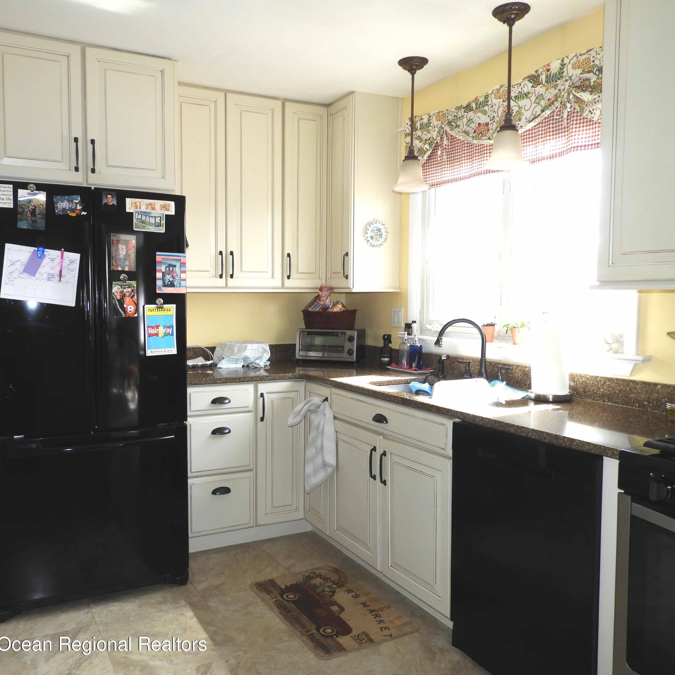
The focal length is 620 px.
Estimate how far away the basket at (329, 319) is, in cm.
390.0
